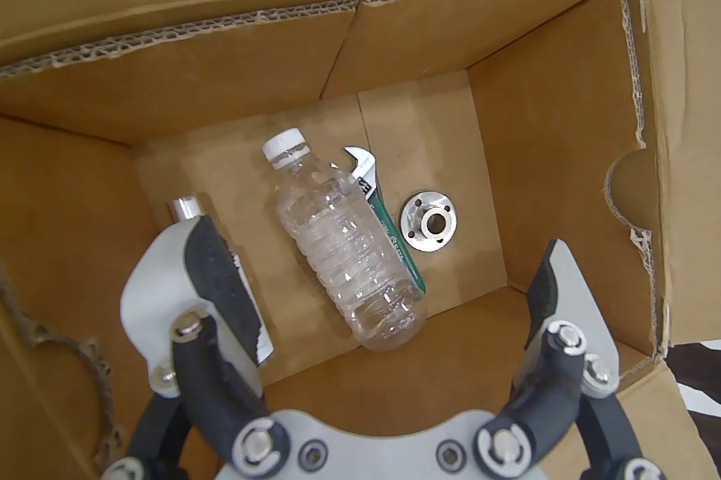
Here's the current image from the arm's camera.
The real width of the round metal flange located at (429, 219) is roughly 5.0 cm.
